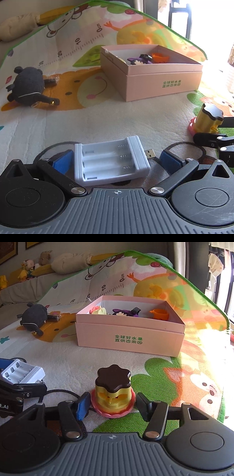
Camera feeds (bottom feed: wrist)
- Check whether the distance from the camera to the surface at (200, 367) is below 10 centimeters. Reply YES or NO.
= NO.
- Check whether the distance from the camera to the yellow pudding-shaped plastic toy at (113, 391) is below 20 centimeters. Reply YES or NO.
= YES.
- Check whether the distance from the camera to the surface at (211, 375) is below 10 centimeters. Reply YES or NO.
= NO.
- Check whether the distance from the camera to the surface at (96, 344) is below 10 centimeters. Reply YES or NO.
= NO.
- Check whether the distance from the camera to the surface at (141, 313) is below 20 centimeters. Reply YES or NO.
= NO.
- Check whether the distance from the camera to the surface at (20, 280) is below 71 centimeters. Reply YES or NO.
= NO.
